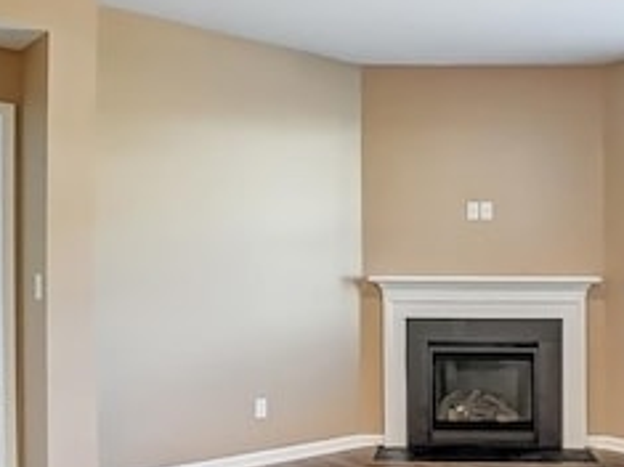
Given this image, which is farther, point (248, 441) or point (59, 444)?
point (248, 441)

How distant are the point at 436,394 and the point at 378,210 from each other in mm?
1292

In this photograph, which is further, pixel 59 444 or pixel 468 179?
pixel 468 179

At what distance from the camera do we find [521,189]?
5.34m

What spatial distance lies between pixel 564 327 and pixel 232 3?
2.84 m

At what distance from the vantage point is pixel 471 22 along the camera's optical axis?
14.7 ft

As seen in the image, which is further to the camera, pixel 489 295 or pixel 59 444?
pixel 489 295

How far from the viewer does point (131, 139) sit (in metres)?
4.63

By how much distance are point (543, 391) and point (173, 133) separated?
2802 millimetres

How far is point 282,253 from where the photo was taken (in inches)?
204

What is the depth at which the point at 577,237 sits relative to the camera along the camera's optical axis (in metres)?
5.25

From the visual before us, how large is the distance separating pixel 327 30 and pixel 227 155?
3.07 feet

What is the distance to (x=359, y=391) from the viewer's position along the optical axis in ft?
17.9

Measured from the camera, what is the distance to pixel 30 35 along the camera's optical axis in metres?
4.06

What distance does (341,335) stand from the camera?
17.8 feet

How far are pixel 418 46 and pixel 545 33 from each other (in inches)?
32.0

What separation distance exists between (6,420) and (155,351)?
0.78 m

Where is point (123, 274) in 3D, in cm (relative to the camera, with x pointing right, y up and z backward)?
(-96, -22, -460)

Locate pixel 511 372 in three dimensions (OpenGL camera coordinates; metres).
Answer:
(1.35, -0.94, -5.33)

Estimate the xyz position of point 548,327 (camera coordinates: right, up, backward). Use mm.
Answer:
(1573, -623, -5201)

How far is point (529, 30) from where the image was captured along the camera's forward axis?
4.57 metres
